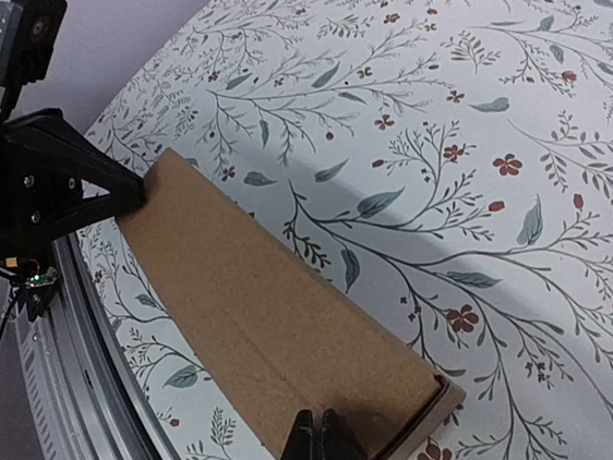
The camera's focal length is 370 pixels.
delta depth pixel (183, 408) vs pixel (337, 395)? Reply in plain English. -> 125mm behind.
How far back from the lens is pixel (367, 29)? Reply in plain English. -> The camera is 313mm from pixel (367, 29).
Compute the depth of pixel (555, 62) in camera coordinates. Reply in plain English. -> About 210mm from the camera.
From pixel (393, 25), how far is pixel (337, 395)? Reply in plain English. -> 318mm or so.
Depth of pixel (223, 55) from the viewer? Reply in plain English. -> The camera is 413mm from pixel (223, 55).
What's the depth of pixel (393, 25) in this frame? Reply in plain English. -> I'd say 300mm.
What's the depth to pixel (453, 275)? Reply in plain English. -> About 187mm from the camera.
